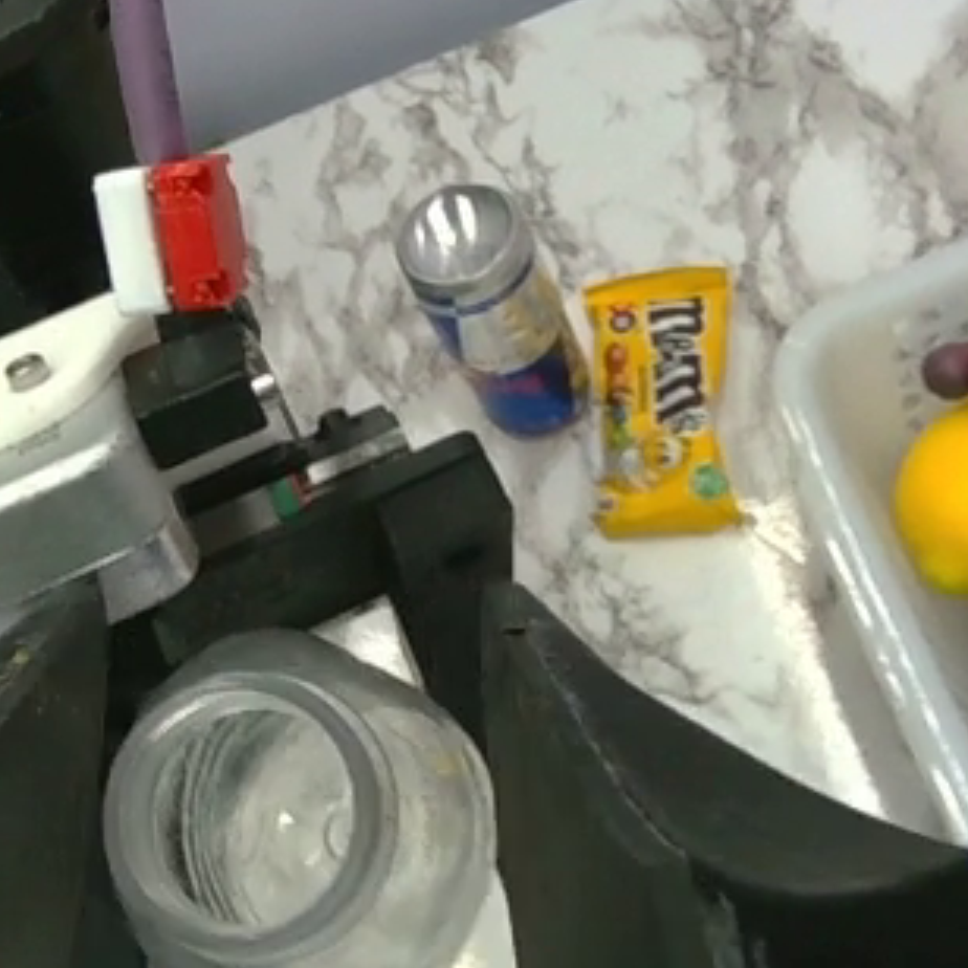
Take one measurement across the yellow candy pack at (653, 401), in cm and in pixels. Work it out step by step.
True size ≈ 5.3 cm
Edge pixels: (598, 405), (720, 398)
Apparent size = √((720 - 598)² + (405 - 398)²) = 122 px
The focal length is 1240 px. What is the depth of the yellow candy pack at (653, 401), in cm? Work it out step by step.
Distance = focal length × true size / apparent size = 1240 × 5.3 / 122 = 53.9 cm
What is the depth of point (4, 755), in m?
0.098
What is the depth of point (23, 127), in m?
0.201
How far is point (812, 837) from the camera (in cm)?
7.3
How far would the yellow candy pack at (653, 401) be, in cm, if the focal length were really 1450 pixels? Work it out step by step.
Distance = focal length × true size / apparent size = 1450 × 5.3 / 122 = 63.0 cm
